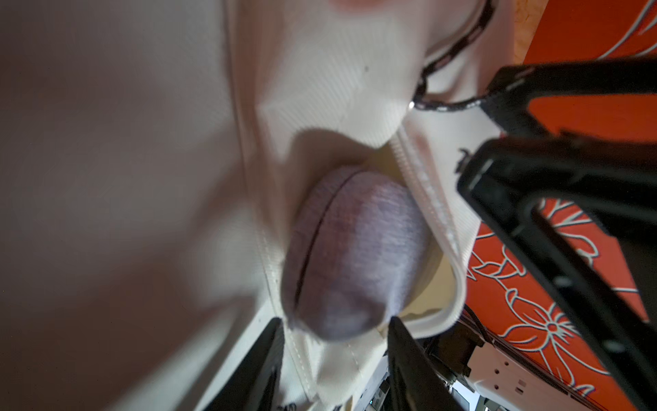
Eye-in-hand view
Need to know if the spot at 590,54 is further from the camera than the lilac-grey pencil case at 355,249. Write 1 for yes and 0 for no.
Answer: 1
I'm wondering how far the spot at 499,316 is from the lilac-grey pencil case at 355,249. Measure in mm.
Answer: 796
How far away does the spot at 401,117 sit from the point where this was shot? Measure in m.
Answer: 0.068
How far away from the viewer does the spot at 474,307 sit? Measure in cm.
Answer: 69.2
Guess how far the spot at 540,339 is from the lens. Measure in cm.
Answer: 58.7
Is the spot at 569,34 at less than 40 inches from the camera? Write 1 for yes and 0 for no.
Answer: 1
